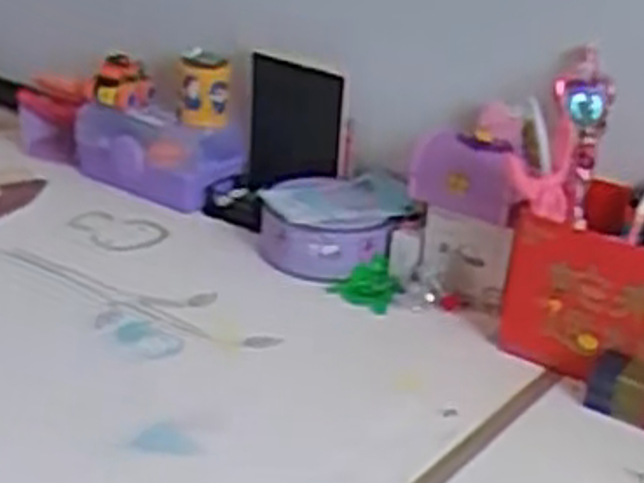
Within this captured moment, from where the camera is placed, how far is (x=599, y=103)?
1.467 m

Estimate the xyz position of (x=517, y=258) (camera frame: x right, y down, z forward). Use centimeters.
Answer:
(25.0, 2.2, 142.3)

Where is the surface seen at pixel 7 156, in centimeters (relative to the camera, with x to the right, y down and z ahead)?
(-50.2, -13.5, 184.4)

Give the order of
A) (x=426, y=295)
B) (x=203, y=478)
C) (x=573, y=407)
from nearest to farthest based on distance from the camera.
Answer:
(x=203, y=478), (x=573, y=407), (x=426, y=295)

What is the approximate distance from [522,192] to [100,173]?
2.514 feet

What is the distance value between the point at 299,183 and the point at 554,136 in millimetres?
360

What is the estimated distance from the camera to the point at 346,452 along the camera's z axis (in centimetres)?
123.2

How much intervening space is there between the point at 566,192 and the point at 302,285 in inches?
16.23

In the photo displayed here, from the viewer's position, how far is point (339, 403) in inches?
51.86

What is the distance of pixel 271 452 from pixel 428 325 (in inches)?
14.81

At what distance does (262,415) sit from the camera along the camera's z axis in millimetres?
1261

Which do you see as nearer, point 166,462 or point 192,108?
point 166,462

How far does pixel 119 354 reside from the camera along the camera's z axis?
1411 millimetres

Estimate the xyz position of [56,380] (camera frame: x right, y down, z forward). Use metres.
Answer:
(-0.320, 0.169, 1.369)

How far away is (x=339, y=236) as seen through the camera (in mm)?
1571

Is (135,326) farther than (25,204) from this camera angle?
No

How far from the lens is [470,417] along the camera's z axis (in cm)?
133.7

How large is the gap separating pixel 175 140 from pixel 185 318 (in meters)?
0.394

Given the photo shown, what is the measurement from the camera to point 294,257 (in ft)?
5.230

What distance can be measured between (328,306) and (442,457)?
1.067ft

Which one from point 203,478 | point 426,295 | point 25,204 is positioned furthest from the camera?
point 25,204

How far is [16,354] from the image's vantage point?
1.396m

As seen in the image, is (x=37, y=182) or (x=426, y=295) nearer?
(x=426, y=295)
